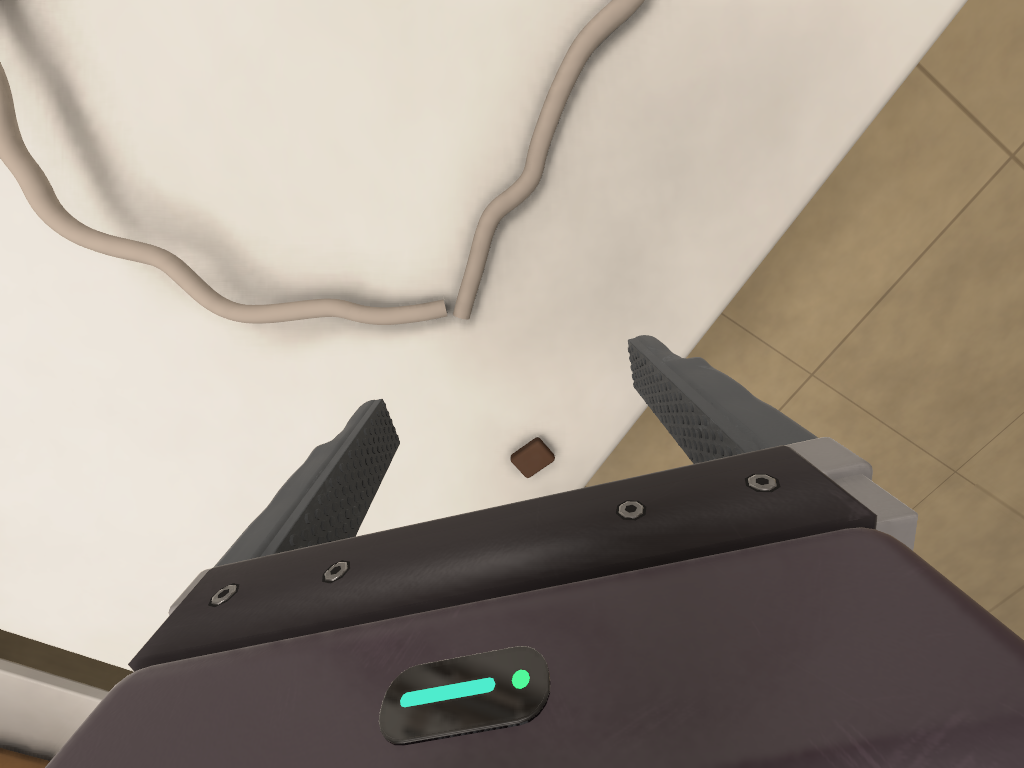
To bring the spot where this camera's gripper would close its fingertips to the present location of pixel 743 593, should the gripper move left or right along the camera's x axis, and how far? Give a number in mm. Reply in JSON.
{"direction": "right", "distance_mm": 28}

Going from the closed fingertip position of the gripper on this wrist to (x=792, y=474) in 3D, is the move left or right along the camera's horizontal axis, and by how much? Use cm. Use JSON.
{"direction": "right", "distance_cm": 4.5}

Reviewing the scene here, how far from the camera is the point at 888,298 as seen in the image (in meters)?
1.024

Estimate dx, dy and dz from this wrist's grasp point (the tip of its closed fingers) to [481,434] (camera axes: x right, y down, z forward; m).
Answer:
(-0.023, 0.036, 0.145)

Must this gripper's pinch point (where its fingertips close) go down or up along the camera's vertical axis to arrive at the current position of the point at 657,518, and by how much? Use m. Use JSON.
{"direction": "down", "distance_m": 0.016}

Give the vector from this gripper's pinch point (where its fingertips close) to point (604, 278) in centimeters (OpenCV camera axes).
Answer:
(6.6, -7.8, 10.2)

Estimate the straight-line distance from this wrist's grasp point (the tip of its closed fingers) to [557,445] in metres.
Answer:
0.162

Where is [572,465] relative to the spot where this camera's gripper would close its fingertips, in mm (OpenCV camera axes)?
(52, 64, 157)

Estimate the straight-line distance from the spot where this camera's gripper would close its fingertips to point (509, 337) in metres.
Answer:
0.122

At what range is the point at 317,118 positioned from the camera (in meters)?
0.249

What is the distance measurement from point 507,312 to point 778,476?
0.243 meters

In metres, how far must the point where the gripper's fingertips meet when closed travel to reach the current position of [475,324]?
0.124

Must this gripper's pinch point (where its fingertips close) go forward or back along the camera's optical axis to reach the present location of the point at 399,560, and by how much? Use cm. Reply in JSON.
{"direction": "back", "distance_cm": 11.7}

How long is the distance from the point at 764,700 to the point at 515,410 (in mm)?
286

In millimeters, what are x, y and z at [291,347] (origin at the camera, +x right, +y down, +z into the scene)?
(-161, -27, 301)

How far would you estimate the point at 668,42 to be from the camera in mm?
239

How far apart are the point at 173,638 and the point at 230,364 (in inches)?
11.48

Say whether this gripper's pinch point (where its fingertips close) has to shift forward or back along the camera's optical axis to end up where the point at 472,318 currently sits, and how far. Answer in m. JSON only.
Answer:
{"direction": "forward", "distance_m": 0.110}

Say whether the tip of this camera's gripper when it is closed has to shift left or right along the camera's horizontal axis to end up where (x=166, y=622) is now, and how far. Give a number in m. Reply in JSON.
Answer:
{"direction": "left", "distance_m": 0.056}

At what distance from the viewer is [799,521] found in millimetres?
56
